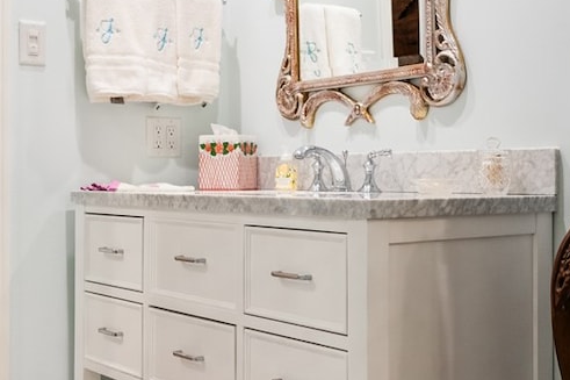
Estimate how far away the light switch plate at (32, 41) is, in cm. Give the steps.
Edges: (31, 20), (31, 67)
Actual span: about 12.7 cm
Span in the image = 67 - 20 = 47 px
Focal length: about 880 px
Distance = focal length * actual span / span in the image = 880 * 12.7 / 47 = 237.8 cm
